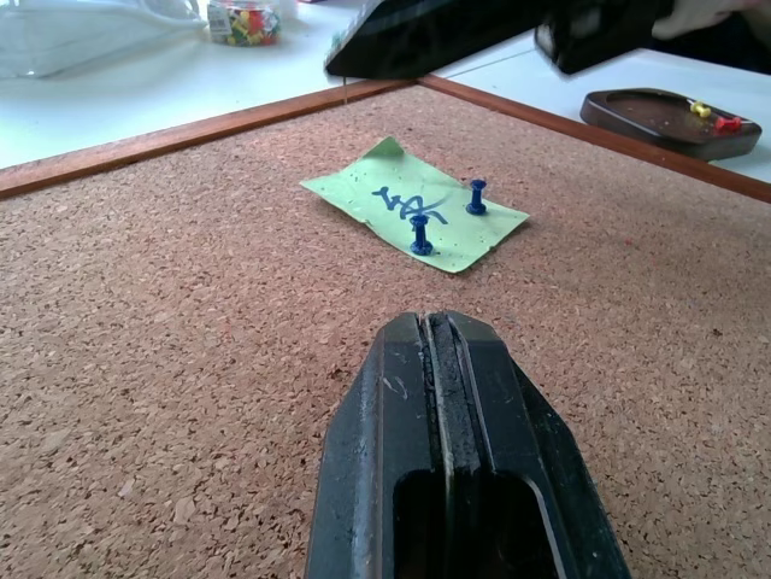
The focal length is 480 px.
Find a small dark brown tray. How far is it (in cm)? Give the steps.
Position in the image: (657, 117)
Opposite edges: (588, 94), (752, 147)
Apparent span = sqrt((752 - 588)^2 + (147 - 94)^2) = 172 px
True span: about 10.1 cm
Depth = focal length * true span / apparent span = 480 * 10.1 / 172 = 28.2 cm
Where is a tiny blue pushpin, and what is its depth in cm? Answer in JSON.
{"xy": [475, 208], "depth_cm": 18.1}
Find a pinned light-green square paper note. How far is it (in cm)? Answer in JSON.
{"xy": [416, 183], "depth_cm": 19.5}
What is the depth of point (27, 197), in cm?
16.6
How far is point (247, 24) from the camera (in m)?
0.360
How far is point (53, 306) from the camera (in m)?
0.126
